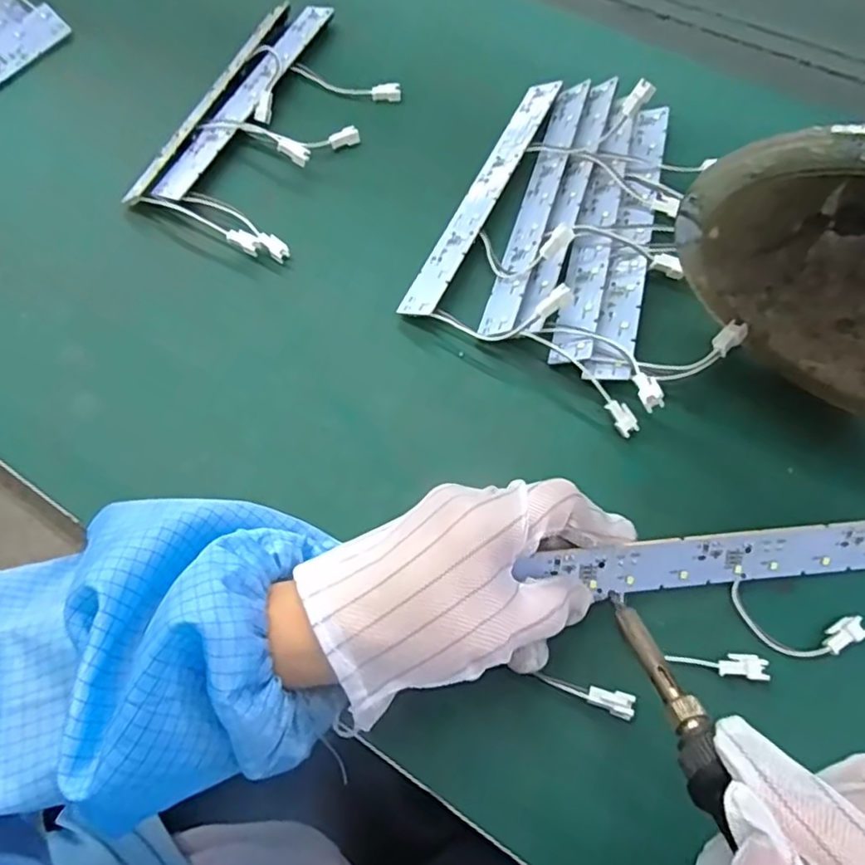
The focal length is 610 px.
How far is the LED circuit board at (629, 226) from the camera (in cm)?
34.8
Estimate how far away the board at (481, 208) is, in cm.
37.5
